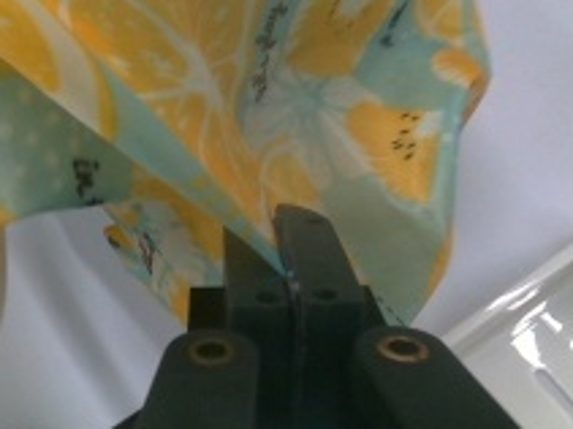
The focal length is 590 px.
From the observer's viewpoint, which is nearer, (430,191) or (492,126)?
(430,191)

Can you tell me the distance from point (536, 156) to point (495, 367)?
8.8cm

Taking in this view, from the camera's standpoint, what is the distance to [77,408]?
0.265 metres

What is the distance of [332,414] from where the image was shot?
0.280 ft

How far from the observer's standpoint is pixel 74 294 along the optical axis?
282 millimetres

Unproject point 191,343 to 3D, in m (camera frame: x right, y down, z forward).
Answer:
(-0.012, 0.016, 0.074)

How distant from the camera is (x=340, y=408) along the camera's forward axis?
0.084m

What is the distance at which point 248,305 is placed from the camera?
3.25 inches

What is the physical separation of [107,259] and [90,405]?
6.9cm

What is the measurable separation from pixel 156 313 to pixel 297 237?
0.182m

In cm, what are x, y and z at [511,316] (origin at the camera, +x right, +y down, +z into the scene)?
(8.4, 3.8, 23.2)

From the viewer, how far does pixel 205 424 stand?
6.0 cm

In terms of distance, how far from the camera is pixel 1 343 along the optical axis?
28.5 cm

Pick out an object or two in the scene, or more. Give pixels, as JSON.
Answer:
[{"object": "cloth", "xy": [191, 44]}]

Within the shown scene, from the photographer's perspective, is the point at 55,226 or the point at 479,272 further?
the point at 55,226

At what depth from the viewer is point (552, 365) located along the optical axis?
225 millimetres

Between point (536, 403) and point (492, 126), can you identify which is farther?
point (492, 126)

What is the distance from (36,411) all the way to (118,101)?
23.6cm
